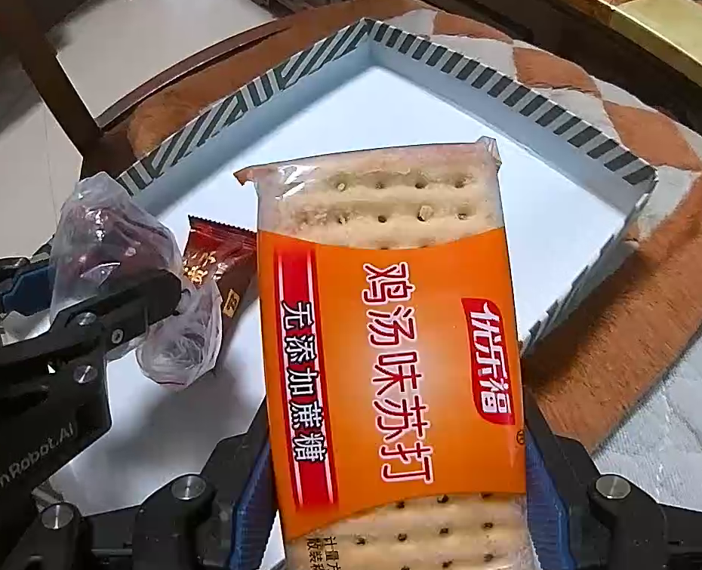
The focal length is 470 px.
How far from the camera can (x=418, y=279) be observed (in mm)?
100

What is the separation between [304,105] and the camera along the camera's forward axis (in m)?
0.30

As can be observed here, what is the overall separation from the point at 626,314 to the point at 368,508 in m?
0.18

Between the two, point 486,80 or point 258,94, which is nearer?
point 486,80

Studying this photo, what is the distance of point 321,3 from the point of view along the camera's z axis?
0.95 m

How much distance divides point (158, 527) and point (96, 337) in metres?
0.07

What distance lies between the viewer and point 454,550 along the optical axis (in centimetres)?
8.4

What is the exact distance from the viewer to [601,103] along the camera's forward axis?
285mm

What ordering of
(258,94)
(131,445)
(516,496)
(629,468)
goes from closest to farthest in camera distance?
(516,496)
(629,468)
(131,445)
(258,94)

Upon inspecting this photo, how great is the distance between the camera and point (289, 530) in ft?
0.29

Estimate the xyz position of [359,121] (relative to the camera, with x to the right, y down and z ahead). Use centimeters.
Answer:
(0.4, -10.2, 27.9)

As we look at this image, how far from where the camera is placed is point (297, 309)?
99 mm

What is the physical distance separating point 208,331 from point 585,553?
0.519ft

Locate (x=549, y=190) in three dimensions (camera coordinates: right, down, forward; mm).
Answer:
(102, -49, 222)

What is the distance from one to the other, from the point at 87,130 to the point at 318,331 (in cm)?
39.3

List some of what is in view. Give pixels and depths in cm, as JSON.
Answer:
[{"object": "dark red wrapped candy", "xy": [214, 264], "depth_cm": 22.3}]

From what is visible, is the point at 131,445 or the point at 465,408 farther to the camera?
the point at 131,445

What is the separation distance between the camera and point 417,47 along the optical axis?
266 mm
